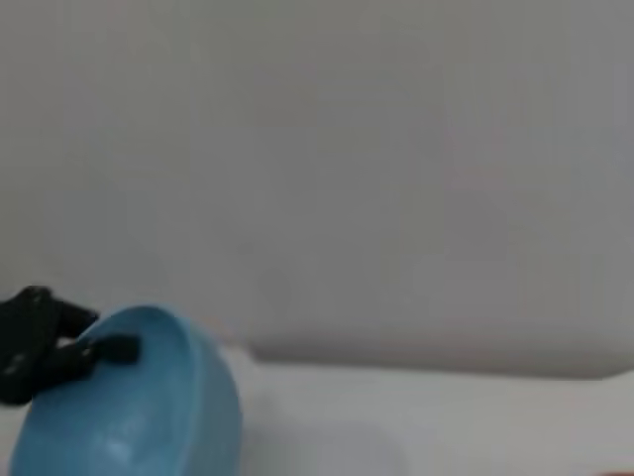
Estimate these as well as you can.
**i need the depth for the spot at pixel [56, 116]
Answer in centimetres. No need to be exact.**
56

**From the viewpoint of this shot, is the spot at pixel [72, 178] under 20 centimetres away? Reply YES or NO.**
NO.

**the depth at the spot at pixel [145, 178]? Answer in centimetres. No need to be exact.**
57

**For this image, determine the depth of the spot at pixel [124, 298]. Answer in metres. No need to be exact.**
0.69

